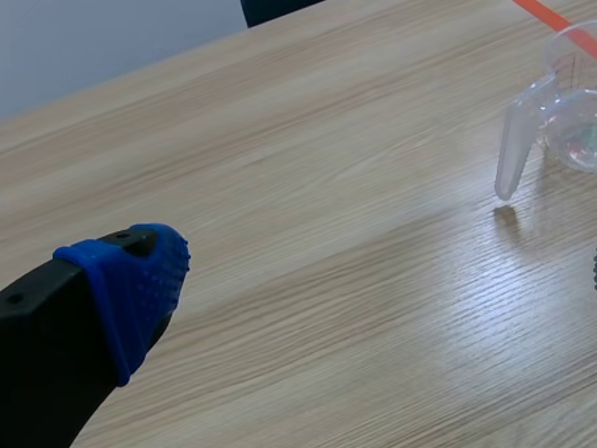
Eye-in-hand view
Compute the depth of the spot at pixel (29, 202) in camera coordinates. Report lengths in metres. 0.531m or so.
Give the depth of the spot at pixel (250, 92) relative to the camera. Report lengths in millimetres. 562mm.
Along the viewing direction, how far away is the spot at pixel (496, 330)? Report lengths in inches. Approximately 12.5in.
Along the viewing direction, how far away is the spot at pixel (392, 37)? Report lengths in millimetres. 565mm, roughly.
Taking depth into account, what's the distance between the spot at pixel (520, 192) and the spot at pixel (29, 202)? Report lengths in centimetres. Approximately 45.6cm.
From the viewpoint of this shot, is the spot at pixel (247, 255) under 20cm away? no
